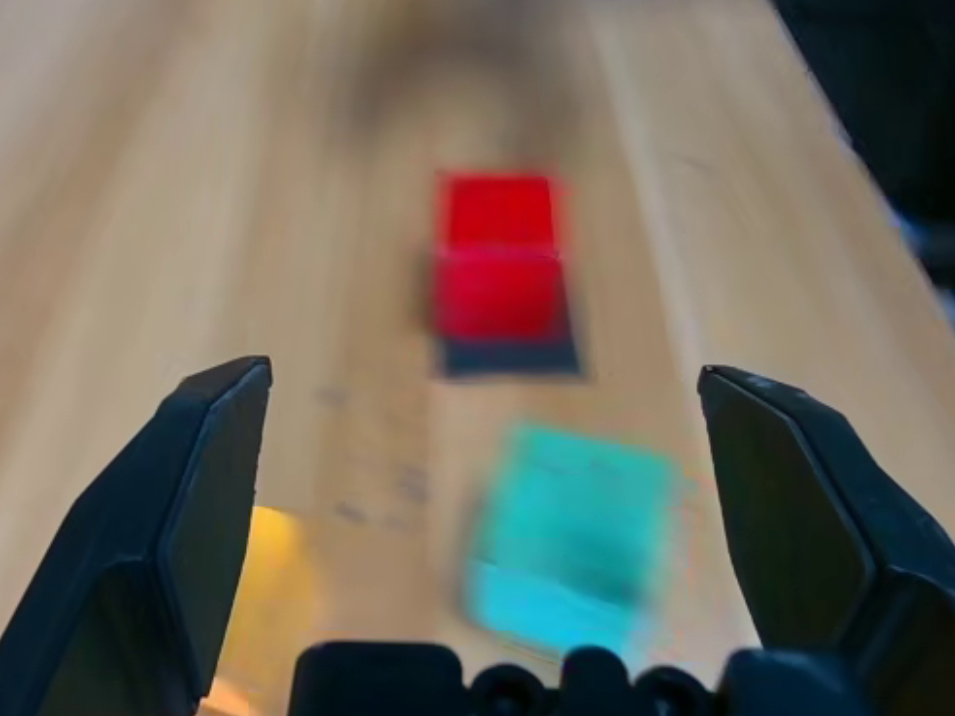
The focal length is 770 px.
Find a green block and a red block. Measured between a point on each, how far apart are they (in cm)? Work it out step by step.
Green block: at (571, 540), depth ≈ 17.8 cm
Red block: at (497, 259), depth ≈ 24.4 cm
Difference in the image plane ≈ 7.4 cm
Depth difference = 24.4 − 17.8 = 6.6 cm
Distance = √(difference in the image plane² + depth difference²) = √(7.4² + 6.6²) = 9.9 cm
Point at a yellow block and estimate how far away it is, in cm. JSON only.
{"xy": [276, 594], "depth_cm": 18.5}
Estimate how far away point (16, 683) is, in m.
0.064
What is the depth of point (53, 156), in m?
0.356
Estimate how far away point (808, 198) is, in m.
0.304
